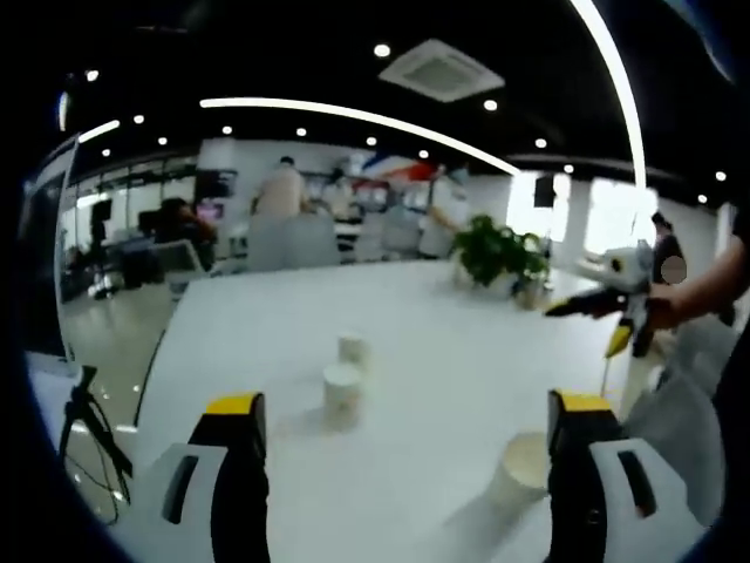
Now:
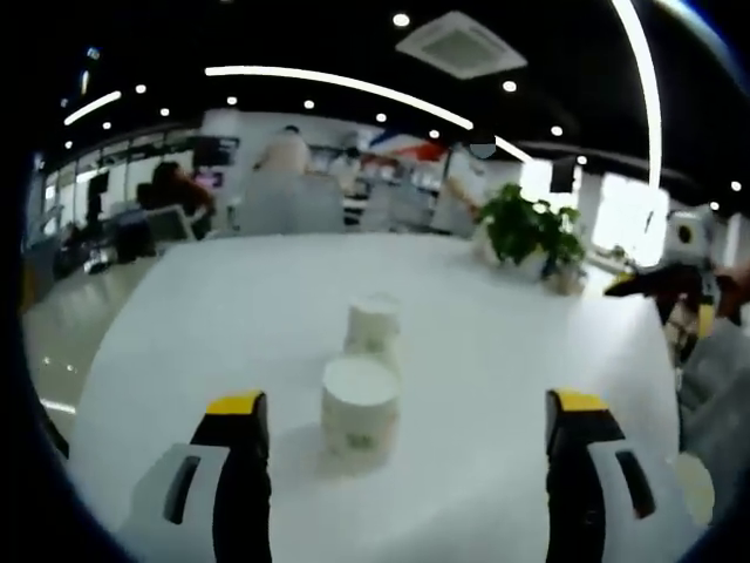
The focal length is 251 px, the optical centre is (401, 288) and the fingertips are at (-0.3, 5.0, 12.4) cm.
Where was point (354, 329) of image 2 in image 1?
[342, 353]
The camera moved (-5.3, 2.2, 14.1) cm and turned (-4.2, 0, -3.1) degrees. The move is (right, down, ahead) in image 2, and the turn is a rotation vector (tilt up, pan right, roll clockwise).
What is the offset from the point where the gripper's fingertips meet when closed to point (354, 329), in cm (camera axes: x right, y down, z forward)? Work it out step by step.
In image 1: (342, 353)
Lens distortion: too large to triangulate
Depth ≈ 25.1 cm
Right of the camera = (x - centre x) · depth / focal length = (354 - 401) · 25.1 / 251 = -4.7 cm
Down from the camera = (y - centre y) · depth / focal length = (329 - 288) · 25.1 / 251 = 4.1 cm
Offset = (right, down, depth) - fingertips = (-4.7, 4.1, 25.1) - (-0.3, 5.0, 12.4) = (-4.4, -0.9, 12.7) cm
Between the fingers? no
